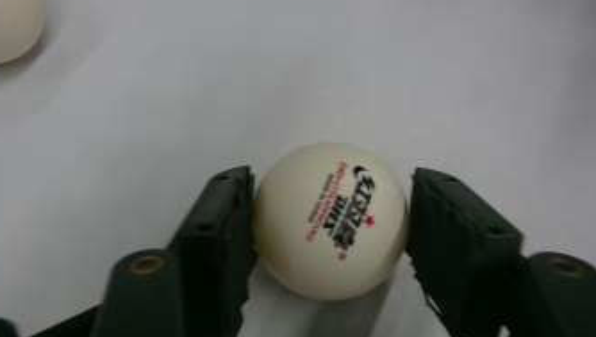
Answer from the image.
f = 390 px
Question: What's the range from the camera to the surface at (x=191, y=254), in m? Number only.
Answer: 0.069

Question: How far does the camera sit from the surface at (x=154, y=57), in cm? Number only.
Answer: 14.3

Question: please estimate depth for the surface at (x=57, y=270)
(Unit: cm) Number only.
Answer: 11.1

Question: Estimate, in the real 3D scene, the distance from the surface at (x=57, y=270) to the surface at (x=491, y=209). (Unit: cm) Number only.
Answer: 11.6

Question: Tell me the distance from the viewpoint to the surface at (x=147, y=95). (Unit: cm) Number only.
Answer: 13.6

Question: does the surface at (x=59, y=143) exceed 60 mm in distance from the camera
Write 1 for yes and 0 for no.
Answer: 1

